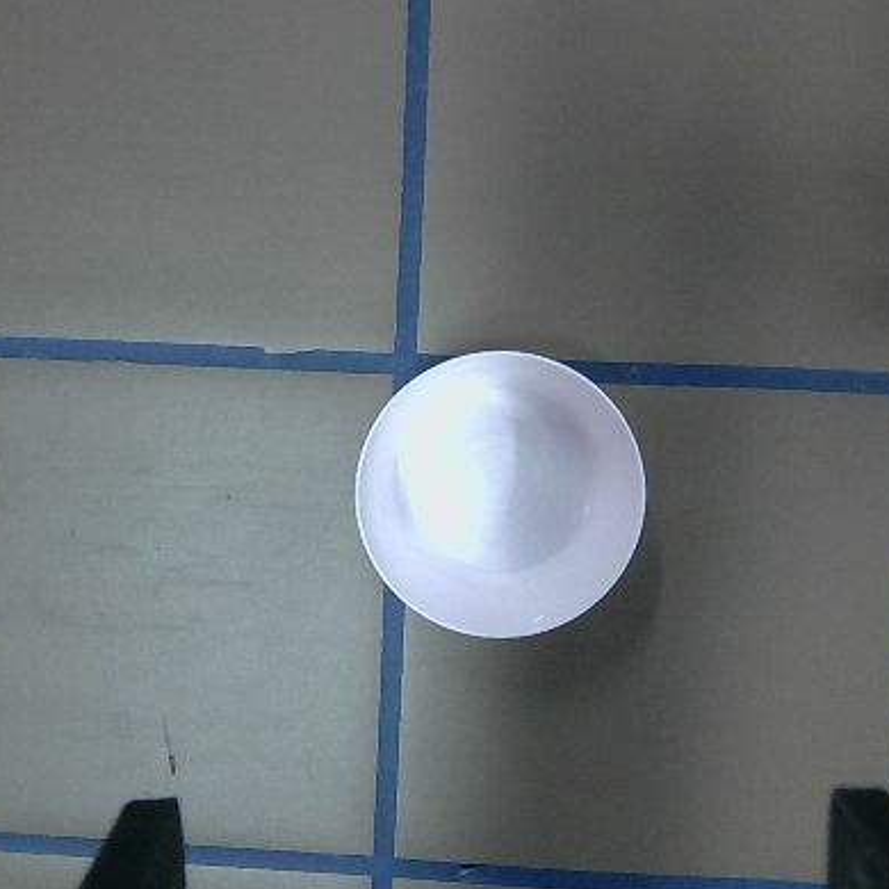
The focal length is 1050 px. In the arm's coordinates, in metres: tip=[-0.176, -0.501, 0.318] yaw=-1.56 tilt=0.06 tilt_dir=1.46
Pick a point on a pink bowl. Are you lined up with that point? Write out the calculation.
Pink bowl: pixel (500, 488)
Going straight down, the gripper lands at: (485, 496)
Gap right in the picture ≈ 0.006 m
Gap up in the picture ≈ 0.004 m
Picture right, in the arm's axes = (cos(yaw), sin(yaw)) = (cos(-1.56), sin(-1.56)) = (0.011, -1.000)
Picture up, in the arm's axes = (-sin(yaw), cos(yaw)) = (1.000, 0.011)
Move = gap right * picture right + gap up * picture up = 0.006 * (0.011, -1.000) + 0.004 * (1.000, 0.011) = (0.004, -0.006) m
Target = tip + move = (-0.176, -0.501) + (0.004, -0.006) = (-0.172, -0.507) m
Distance to move = sqrt(0.004^2 + (-0.006)^2) = 0.007 m
Lined up (within 0.02 m)? 0.007 < 0.02, so yes
